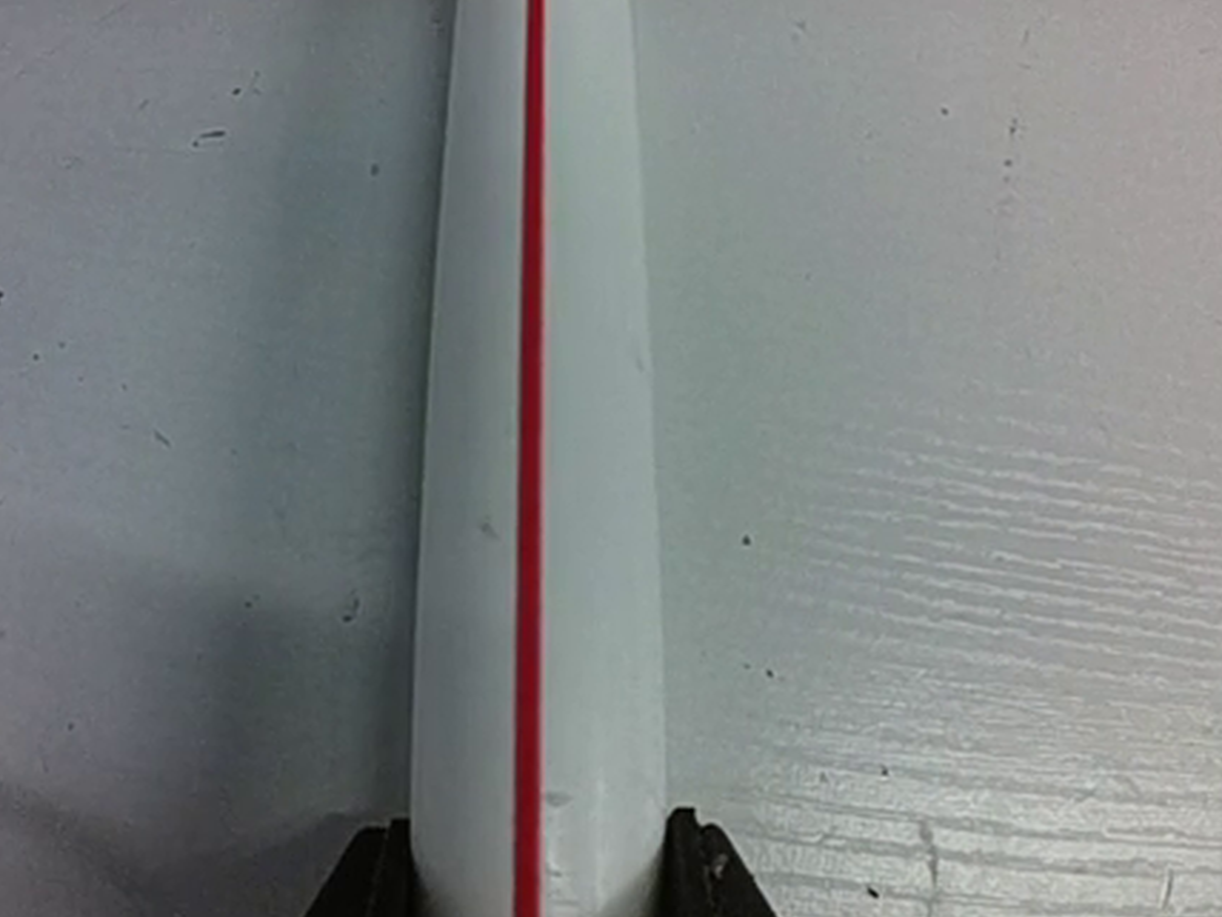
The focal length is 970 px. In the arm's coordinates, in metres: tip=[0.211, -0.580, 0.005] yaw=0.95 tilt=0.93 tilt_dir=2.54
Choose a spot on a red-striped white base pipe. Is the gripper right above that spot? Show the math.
Red-striped white base pipe: pixel (532, 269)
Spot straight below the gripper: (554, 858)
Gap right in the image ≈ -0.003 m
Gap up in the image ≈ 0.069 m
Image right, in the arm's axes = (cos(yaw), sin(yaw)) = (cos(0.95), sin(0.95)) = (0.582, 0.813)
Image up, in the arm's axes = (-sin(yaw), cos(yaw)) = (-0.813, 0.582)
Move = gap right * image right + gap up * image up = -0.003 * (0.582, 0.813) + 0.069 * (-0.813, 0.582) = (-0.058, 0.038) m
New position = tip + move = (0.211, -0.580) + (-0.058, 0.038) = (0.153, -0.542) m
Distance to move = sqrt((-0.058)^2 + 0.038^2) = 0.069 m
Lined up (within 0.02 m)? 0.069 >= 0.02, so no
